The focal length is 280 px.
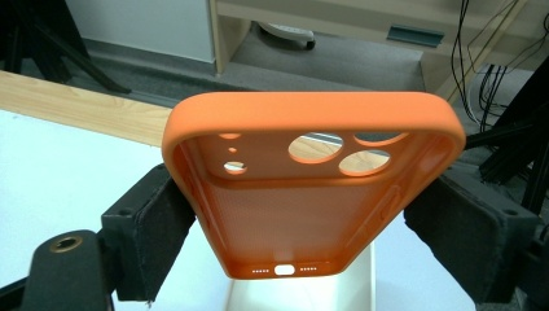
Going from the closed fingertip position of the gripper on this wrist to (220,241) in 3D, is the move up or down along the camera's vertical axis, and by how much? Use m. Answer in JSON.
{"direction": "down", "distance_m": 0.035}

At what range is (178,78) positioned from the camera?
1.520 meters

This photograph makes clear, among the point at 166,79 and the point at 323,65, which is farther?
the point at 323,65

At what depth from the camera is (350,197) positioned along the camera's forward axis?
0.307ft

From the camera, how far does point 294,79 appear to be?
156.5 cm

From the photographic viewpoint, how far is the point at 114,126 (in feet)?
1.401

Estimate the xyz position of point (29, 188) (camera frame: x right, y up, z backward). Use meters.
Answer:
(-0.287, -0.039, -0.327)

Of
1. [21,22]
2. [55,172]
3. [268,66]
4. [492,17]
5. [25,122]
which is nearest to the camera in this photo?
[55,172]

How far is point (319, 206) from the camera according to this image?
0.321 feet

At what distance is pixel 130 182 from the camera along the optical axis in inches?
13.46

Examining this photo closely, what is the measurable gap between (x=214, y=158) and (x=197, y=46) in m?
1.526

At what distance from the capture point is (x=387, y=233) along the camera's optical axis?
0.314m

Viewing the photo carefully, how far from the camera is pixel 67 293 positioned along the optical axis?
0.049 metres

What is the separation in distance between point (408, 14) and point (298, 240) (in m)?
1.256

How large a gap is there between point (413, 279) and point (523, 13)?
1.218 metres

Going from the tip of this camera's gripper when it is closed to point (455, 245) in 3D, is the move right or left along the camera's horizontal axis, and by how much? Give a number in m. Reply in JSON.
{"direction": "right", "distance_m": 0.040}

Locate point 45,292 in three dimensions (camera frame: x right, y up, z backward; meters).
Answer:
(-0.040, -0.024, -0.049)

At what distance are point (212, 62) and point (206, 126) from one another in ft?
5.114

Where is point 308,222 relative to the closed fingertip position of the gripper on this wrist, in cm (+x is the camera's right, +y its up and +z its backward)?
(0.5, -2.1, -0.2)

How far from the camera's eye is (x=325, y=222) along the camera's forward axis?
4.54 inches

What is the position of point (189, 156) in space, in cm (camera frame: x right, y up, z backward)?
(-2.1, 0.0, -7.1)

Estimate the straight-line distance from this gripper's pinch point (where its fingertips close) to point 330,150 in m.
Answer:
0.311

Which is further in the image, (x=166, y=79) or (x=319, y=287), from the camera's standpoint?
(x=166, y=79)

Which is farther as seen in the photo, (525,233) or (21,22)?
(21,22)

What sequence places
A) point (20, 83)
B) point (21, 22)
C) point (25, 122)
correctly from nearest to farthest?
1. point (25, 122)
2. point (20, 83)
3. point (21, 22)

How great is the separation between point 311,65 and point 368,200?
167.5 cm

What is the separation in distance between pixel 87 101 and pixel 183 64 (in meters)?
1.167
